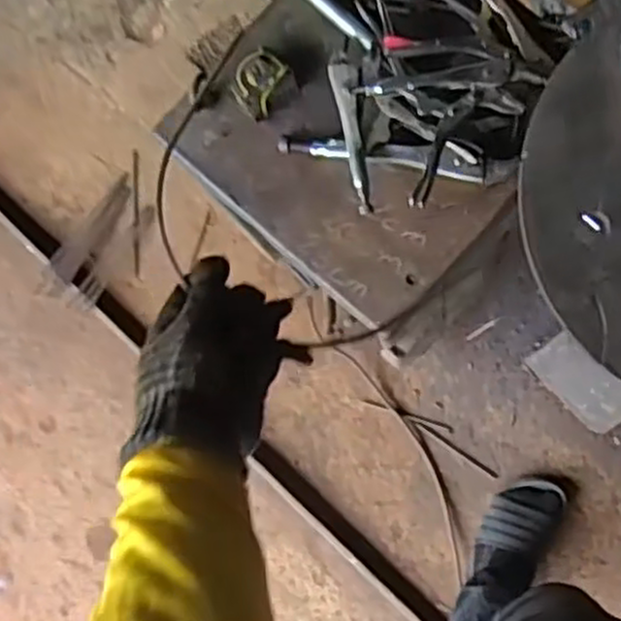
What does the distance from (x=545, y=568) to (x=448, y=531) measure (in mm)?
164

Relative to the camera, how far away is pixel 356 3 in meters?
0.768

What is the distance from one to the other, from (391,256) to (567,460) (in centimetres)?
62.7

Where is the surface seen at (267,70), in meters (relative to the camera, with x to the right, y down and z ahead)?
(-0.040, -0.231, 0.760)

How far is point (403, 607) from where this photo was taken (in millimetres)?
1220

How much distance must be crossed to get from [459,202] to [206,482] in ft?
1.362

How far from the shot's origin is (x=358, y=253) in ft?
2.451

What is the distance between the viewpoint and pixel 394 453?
1.243 metres

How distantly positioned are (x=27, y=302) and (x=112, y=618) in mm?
1090

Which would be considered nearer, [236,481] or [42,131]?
[236,481]

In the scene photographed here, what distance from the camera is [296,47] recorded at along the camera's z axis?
78.8 cm

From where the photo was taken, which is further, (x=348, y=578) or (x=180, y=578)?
(x=348, y=578)

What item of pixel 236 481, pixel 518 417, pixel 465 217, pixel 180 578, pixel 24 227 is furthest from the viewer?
pixel 24 227

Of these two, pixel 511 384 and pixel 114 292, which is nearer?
pixel 511 384

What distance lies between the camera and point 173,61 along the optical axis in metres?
1.375

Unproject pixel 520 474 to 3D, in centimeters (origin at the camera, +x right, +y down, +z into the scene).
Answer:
(33.6, 26.3, 119.6)

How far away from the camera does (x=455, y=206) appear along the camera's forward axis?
74.3cm

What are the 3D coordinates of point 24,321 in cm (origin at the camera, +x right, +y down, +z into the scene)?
(-49.2, 2.2, 137.0)

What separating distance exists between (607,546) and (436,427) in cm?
32.6

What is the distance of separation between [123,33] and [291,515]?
876 millimetres

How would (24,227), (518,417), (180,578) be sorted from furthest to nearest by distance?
1. (24,227)
2. (518,417)
3. (180,578)

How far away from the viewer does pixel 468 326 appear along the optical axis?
122.3 centimetres

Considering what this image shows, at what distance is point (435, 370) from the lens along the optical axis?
48.80 inches
